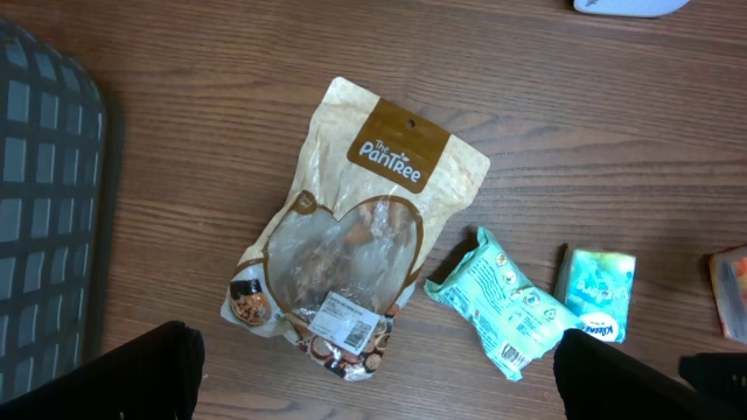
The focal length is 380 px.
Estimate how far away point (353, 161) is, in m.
0.309
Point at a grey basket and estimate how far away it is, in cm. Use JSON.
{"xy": [53, 112], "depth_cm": 24.9}
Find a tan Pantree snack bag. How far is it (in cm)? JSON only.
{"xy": [390, 174], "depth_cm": 30.5}
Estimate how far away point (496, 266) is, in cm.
30.1
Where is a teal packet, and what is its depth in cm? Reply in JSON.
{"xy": [517, 315], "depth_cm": 31.0}
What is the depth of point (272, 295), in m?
0.309
